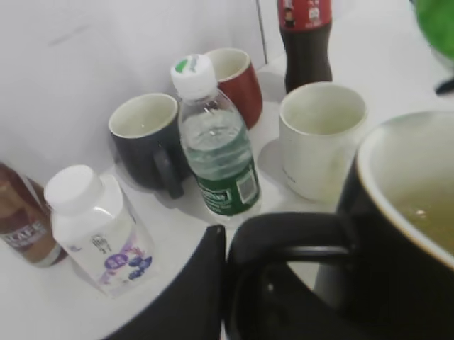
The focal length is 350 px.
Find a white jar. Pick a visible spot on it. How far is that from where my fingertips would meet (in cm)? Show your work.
Where the fingertips would meet: at (233, 249), depth ≈ 12.0 cm
White jar: at (96, 227), depth ≈ 27.0 cm
Forward = object depth - fingertip depth = 27.0 - 12.0 = 15.0 cm
Right of the fingertips ≈ -10.3 cm
Down from the fingertips ≈ 2.1 cm
Total distance = √(forward² + right² + down²) = √(15.0² + (-10.3)² + 2.1²) = 18.3 cm
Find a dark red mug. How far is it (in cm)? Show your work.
Pixel: (237, 81)
Edges: (224, 48), (255, 123)
Apparent span = √((255 - 224)² + (123 - 48)²) = 81 px
Actual span ≈ 10.4 cm
Distance = focal length · actual span / apparent span = 350 · 10.4 / 81 = 44.9 cm
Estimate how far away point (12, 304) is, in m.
0.343
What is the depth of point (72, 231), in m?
0.268
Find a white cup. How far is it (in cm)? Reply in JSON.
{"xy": [320, 138], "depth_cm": 30.2}
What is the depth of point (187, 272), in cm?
8.7
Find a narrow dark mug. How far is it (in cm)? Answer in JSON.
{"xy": [145, 138], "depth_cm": 35.3}
